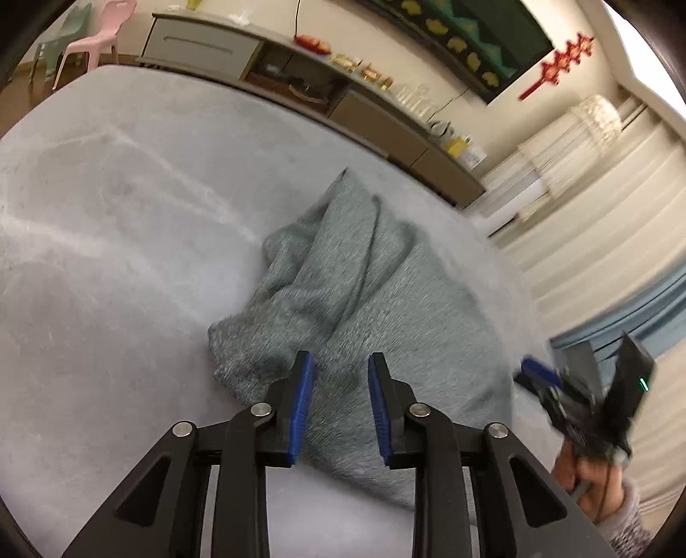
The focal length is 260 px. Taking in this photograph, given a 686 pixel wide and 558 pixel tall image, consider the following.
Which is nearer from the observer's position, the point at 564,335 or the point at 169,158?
the point at 169,158

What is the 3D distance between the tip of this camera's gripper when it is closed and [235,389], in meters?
0.056

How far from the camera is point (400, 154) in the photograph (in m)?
1.367

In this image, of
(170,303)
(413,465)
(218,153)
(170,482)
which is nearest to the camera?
(170,482)

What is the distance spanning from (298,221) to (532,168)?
2011 millimetres

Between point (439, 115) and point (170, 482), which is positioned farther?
point (439, 115)

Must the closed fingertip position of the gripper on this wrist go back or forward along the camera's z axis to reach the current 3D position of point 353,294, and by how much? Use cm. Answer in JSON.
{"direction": "forward", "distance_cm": 4.6}

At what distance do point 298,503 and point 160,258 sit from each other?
6.55 inches

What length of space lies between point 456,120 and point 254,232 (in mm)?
1936

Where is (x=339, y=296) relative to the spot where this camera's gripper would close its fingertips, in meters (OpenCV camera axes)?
(-0.001, -0.034, 0.037)

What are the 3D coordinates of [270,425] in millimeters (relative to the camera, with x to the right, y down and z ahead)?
(-22, 40, 72)

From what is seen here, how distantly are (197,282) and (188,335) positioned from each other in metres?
0.034

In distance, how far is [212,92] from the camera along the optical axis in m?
0.254

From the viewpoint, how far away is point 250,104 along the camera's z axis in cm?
28.7

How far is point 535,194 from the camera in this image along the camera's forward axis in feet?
4.882

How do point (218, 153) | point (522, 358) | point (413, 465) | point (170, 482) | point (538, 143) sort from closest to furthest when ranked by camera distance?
point (170, 482) → point (413, 465) → point (218, 153) → point (522, 358) → point (538, 143)

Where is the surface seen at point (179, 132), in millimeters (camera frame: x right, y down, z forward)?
(-159, -159, 189)

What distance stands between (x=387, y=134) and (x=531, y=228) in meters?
1.368

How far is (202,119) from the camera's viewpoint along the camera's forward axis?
21.7 cm

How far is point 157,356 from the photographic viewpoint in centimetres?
11.2

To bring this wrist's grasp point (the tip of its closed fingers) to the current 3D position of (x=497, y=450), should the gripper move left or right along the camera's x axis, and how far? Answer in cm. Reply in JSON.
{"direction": "right", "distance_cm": 4.5}

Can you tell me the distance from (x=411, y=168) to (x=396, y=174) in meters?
1.213

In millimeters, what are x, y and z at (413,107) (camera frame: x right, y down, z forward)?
(448, -1166, 1313)

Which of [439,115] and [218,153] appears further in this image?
[439,115]

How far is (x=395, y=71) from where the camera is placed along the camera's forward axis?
3.809ft

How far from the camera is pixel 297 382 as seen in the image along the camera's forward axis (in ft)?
0.301

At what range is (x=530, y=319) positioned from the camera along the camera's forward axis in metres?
0.549
